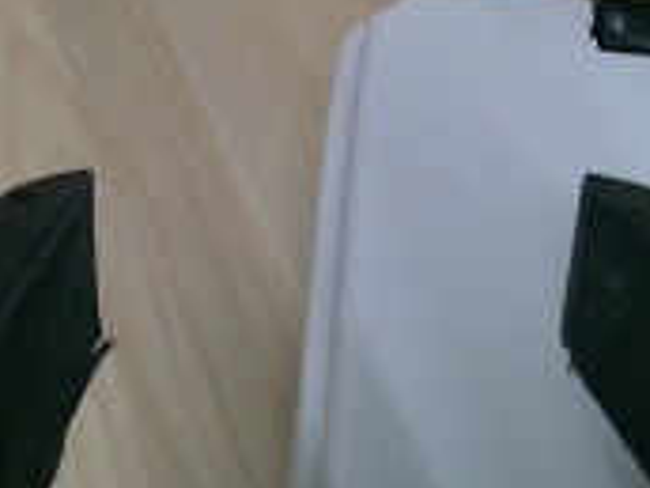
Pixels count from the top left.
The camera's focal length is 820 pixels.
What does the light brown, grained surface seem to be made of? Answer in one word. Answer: Wood
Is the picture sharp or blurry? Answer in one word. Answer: Blurry
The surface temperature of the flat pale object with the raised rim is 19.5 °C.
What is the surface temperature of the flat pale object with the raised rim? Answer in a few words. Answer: 19.5 °C
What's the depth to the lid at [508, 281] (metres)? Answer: 0.157
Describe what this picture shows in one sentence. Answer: A flat white object with a raised rim lies on a light wood-grain surface, with dark gripper fingers at the left and right edges and part of a black object at the top right.
